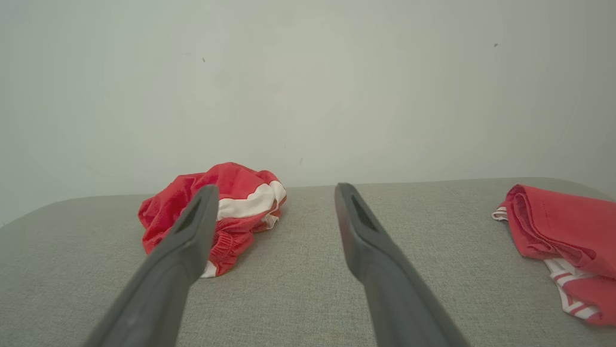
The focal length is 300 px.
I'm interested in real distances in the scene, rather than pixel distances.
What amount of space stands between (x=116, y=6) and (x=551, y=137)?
94.6 centimetres

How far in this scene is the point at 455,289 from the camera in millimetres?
274

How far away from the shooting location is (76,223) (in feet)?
1.555

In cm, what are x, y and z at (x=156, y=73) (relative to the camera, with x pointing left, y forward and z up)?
(35.0, 65.6, 23.2)

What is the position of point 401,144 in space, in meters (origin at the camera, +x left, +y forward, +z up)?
(-0.198, 0.640, 0.062)

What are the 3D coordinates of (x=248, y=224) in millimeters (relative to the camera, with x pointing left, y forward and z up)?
(67, 325, -57)

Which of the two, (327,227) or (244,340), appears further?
(327,227)

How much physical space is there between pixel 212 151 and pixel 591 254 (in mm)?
665

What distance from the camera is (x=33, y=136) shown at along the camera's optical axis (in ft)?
2.496

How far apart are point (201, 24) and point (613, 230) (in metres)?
0.714

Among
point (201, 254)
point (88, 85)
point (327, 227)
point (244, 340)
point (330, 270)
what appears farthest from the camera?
point (88, 85)

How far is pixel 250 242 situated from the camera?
13.16 inches

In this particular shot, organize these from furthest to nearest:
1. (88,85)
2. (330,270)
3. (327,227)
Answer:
(88,85) → (327,227) → (330,270)

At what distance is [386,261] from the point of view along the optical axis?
0.078 metres

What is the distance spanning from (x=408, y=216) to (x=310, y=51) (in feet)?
1.272

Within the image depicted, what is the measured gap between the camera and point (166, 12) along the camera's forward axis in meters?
0.609

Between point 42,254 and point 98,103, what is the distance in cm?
45.2

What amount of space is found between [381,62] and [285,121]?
0.741 feet

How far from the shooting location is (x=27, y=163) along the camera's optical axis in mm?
796

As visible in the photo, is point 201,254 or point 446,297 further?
point 446,297

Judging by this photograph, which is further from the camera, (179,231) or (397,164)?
(397,164)

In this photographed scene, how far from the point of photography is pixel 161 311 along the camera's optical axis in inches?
2.46

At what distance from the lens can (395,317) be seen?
2.55 inches
